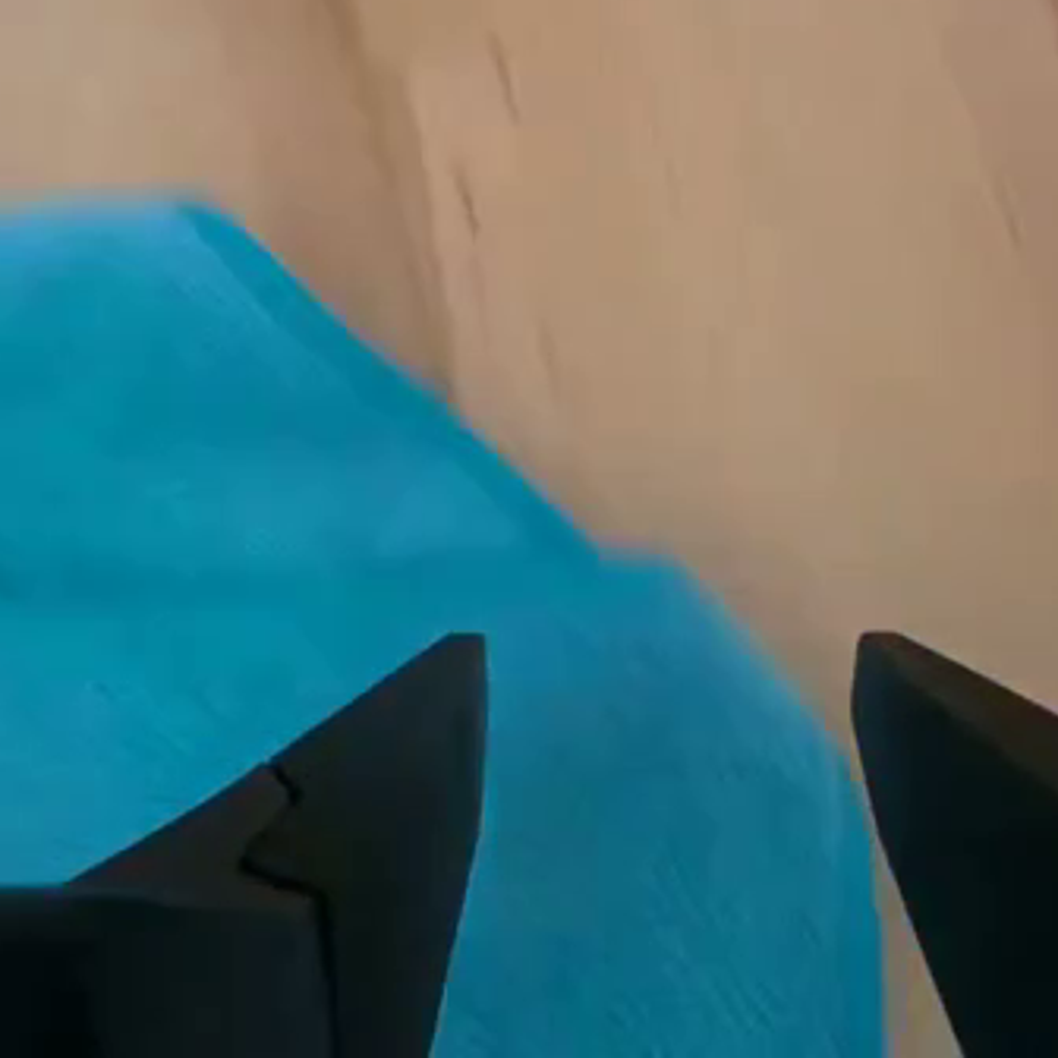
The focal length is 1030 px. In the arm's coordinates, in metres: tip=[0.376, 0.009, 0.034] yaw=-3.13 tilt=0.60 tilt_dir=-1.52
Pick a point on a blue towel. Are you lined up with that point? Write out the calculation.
Blue towel: at (42, 517)
Going straight down, the gripper lands at: (674, 690)
Gap right in the image ≈ -0.097 m
Gap up in the image ≈ 0.026 m
Image right, in the arm's axes = (cos(yaw), sin(yaw)) = (cos(-3.13), sin(-3.13)) = (-1.000, -0.012)
Image up, in the arm's axes = (-sin(yaw), cos(yaw)) = (0.012, -1.000)
Move = gap right * image right + gap up * image up = -0.097 * (-1.000, -0.012) + 0.026 * (0.012, -1.000) = (0.097, -0.025) m
Target = tip + move = (0.376, 0.009) + (0.097, -0.025) = (0.473, -0.016) m
Length of the move = sqrt(0.097^2 + (-0.025)^2) = 0.100 m
Lined up (within 0.02 m)? 0.100 >= 0.02, so no
